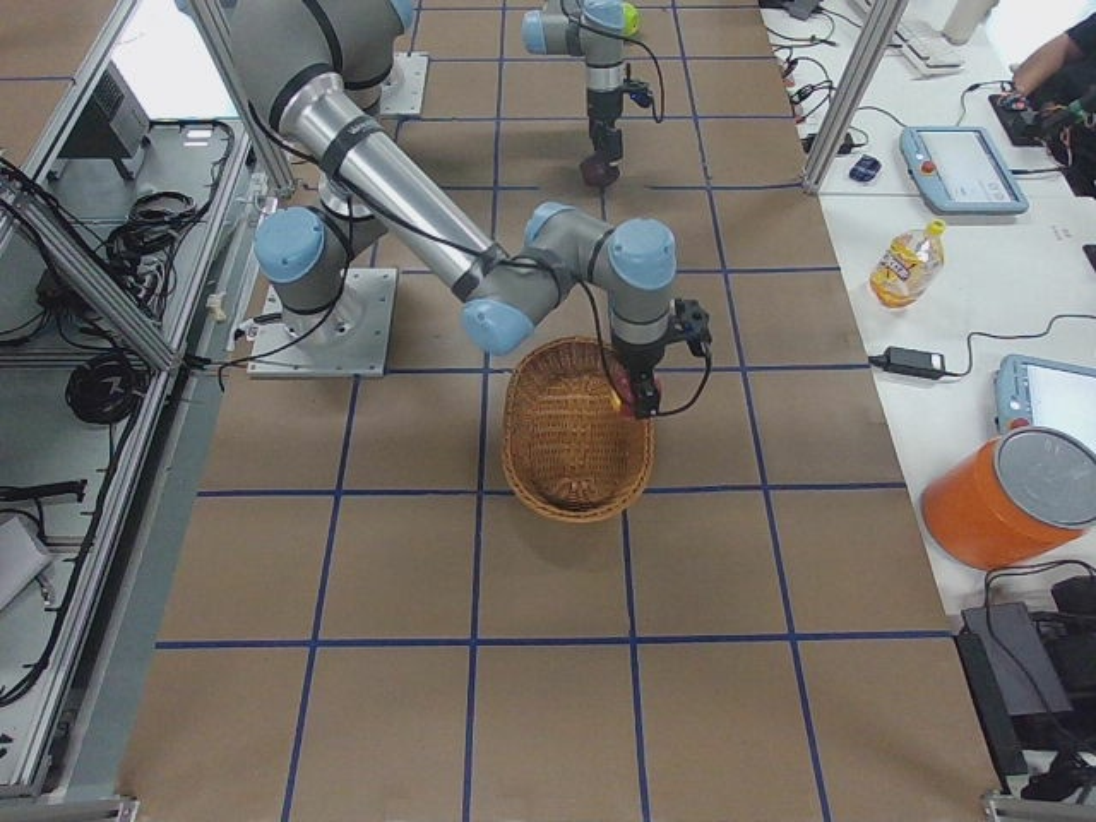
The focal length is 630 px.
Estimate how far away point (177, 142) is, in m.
2.479
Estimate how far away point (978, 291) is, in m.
1.358
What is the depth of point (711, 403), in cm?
114.7
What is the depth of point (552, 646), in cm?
94.1
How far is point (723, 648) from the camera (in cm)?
93.6
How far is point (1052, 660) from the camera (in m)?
0.908
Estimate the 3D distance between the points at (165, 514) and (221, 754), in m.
1.244
